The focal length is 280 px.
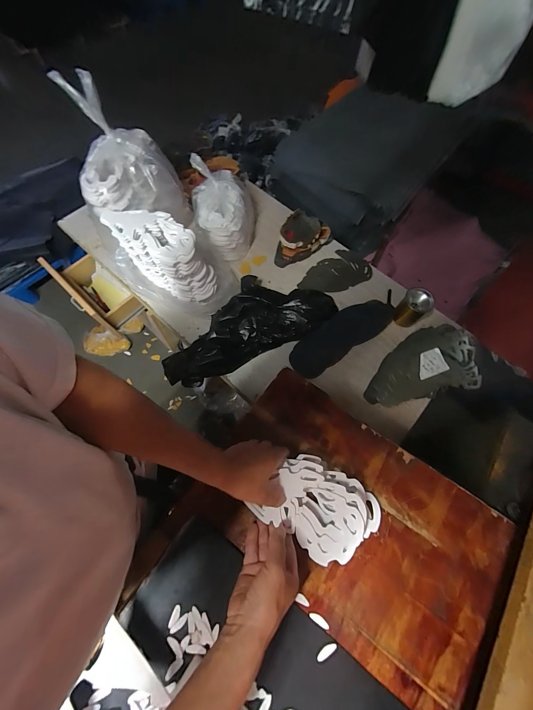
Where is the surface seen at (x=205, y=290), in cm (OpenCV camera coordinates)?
(-15.9, -16.9, 74.3)

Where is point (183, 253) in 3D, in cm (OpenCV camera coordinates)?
(-18.1, -22.4, 62.2)

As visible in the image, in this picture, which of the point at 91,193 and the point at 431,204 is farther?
the point at 431,204

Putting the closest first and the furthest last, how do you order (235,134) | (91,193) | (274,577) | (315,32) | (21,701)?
(21,701)
(315,32)
(274,577)
(91,193)
(235,134)

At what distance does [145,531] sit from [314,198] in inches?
56.18

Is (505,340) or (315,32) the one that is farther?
(505,340)

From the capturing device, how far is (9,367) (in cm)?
24.3

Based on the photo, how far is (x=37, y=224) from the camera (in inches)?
60.17

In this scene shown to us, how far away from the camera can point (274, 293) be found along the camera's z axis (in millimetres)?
734

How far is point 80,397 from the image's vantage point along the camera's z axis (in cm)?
31.3

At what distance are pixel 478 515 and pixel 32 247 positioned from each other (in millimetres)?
2039

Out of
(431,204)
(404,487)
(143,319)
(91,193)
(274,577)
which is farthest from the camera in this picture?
(431,204)

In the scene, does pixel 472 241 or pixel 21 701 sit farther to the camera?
pixel 472 241

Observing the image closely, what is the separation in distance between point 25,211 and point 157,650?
205.4cm

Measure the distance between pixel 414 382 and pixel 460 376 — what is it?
3.99 inches

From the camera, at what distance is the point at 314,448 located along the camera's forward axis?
21.27 inches

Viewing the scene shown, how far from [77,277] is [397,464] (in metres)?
1.139

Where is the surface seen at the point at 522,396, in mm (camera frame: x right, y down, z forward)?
(1011, 163, 1118)

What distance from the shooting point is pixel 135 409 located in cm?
34.2

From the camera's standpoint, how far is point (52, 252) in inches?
58.23

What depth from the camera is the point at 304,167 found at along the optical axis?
1306 mm

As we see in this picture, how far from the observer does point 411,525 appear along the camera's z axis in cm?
49.1

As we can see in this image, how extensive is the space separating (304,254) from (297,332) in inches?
11.20
